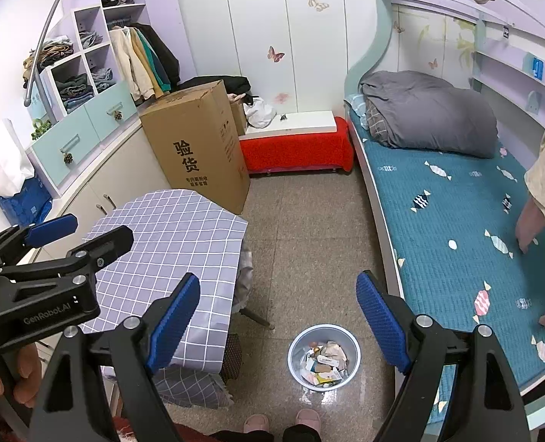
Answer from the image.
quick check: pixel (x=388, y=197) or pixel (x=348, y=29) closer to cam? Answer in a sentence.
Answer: Between pixel (x=388, y=197) and pixel (x=348, y=29), the lens is nearest to pixel (x=388, y=197).
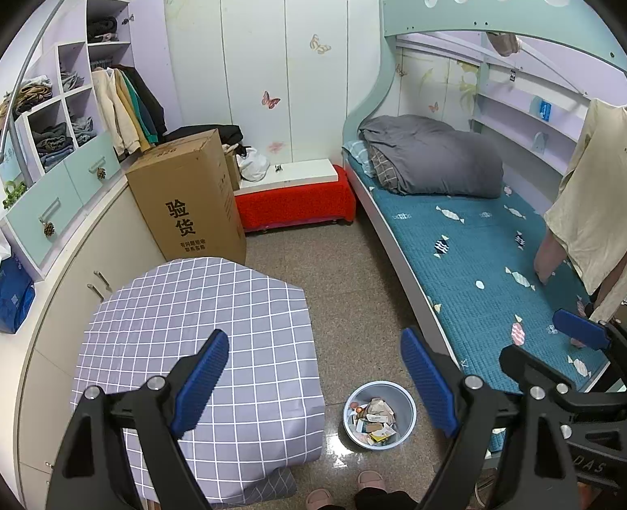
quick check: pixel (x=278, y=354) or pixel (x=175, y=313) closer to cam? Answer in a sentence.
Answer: Between pixel (x=278, y=354) and pixel (x=175, y=313), the lens is nearest to pixel (x=278, y=354).
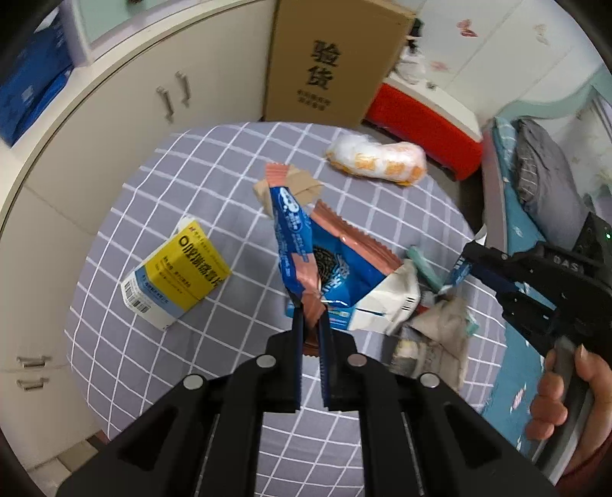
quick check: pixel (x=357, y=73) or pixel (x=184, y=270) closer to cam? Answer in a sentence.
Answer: Between pixel (x=357, y=73) and pixel (x=184, y=270), the lens is nearest to pixel (x=184, y=270).
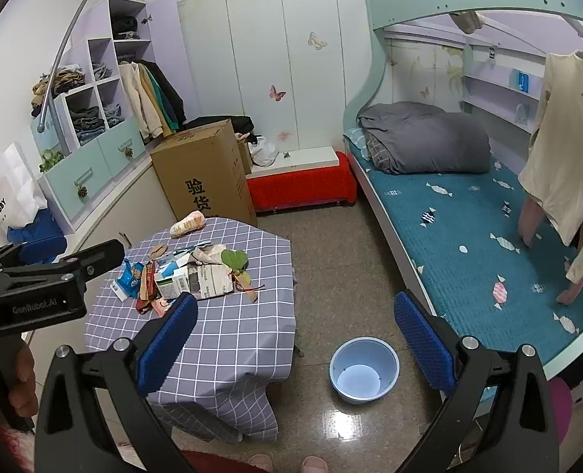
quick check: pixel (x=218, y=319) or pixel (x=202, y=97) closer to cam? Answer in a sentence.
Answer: Between pixel (x=218, y=319) and pixel (x=202, y=97), the lens is nearest to pixel (x=218, y=319).
